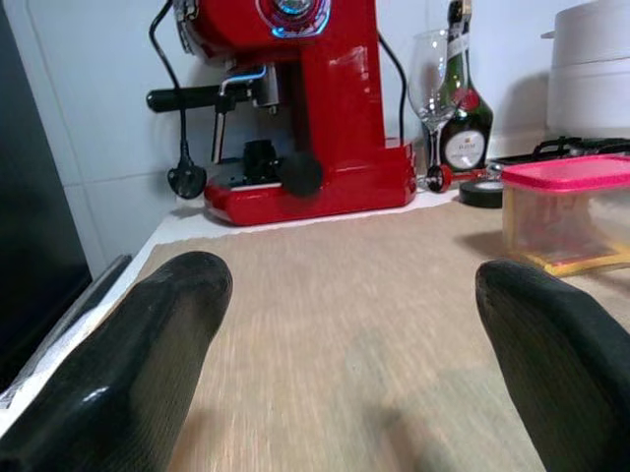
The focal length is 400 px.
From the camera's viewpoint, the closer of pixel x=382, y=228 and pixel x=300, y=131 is pixel x=382, y=228.
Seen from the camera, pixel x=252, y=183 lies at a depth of 0.490 m.
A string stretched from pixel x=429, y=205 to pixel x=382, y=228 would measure 0.104 m.
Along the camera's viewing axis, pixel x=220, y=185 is 0.495 m out.
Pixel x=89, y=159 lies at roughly 0.605 m from the camera.
